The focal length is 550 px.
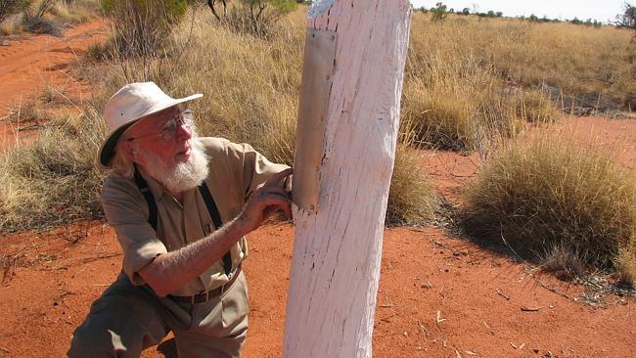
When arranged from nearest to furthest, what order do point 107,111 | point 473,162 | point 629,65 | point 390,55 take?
point 390,55, point 107,111, point 473,162, point 629,65

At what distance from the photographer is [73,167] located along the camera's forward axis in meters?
4.96

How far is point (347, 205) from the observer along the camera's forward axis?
1388 mm

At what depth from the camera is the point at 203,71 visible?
24.0 ft

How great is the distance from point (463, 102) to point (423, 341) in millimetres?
4283

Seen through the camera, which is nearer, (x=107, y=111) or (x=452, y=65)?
(x=107, y=111)

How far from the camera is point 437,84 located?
264 inches

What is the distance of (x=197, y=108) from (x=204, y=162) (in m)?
4.02

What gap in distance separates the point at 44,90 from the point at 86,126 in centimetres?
438

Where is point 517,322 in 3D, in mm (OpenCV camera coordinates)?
(1154, 831, 3166)

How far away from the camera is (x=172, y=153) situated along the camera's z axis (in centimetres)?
220

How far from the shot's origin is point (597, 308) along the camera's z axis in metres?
3.34

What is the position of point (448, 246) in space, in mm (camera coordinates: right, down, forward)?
(979, 502, 4094)

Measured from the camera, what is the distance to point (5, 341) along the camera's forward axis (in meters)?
3.00

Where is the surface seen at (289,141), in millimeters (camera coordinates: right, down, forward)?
(-255, -332, 4820)

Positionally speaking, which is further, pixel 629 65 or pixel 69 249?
pixel 629 65

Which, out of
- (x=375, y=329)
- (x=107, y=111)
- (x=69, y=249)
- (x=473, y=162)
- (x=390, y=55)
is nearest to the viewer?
(x=390, y=55)

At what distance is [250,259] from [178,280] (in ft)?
6.73

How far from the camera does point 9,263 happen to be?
3.77m

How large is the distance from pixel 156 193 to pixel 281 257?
5.78 ft

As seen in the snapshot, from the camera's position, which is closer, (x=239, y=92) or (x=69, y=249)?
(x=69, y=249)

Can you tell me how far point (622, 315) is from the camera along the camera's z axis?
3.28m

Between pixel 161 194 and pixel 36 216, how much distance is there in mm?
2764
